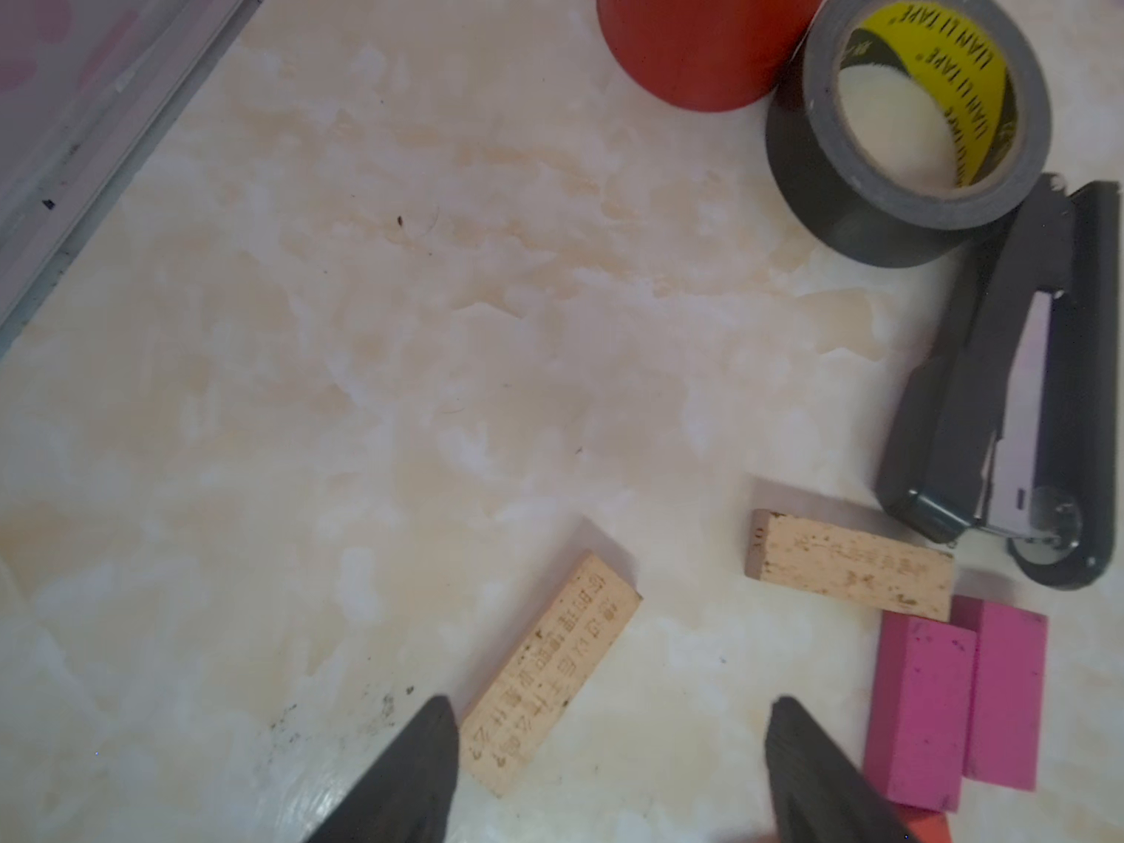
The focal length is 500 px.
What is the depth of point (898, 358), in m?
0.211
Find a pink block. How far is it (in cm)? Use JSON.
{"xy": [915, 743], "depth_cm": 17.7}
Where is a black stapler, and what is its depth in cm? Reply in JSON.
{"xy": [999, 451], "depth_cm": 18.6}
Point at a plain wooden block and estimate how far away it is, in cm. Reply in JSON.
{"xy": [807, 555], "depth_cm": 18.1}
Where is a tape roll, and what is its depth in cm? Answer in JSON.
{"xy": [955, 44], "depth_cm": 20.8}
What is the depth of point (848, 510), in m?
0.200
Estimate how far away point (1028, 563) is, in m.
0.194
